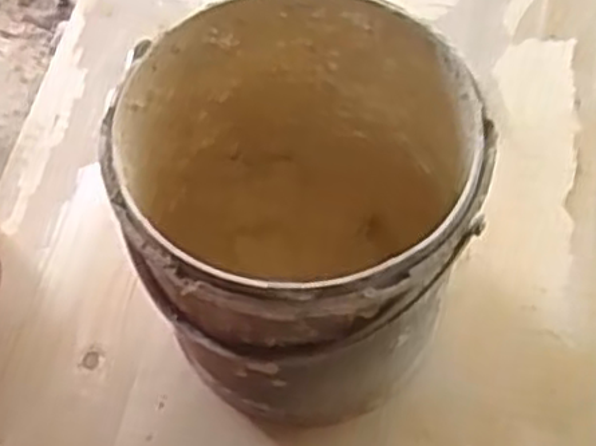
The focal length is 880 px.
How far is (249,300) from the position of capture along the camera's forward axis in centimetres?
38.2

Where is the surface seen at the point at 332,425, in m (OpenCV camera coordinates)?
(0.021, 0.122, 0.538)

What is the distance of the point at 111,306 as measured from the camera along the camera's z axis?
0.571 metres

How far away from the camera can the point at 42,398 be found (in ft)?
1.817

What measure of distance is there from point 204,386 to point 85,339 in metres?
0.084

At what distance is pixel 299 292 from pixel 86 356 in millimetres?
236

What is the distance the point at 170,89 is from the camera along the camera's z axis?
472 mm

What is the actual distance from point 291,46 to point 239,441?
0.771ft

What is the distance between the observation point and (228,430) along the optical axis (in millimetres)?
536

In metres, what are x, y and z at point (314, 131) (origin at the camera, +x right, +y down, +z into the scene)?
(0.010, -0.059, 0.571)

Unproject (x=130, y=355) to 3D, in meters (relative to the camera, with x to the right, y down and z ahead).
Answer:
(-0.105, 0.083, 0.559)

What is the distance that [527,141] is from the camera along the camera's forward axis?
63.2 centimetres

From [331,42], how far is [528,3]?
274 mm

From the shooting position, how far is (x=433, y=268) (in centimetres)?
38.7

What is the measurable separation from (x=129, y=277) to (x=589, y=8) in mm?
413

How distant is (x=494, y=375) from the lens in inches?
21.51

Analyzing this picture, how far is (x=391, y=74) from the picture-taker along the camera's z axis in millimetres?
491

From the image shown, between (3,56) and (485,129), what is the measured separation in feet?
5.149
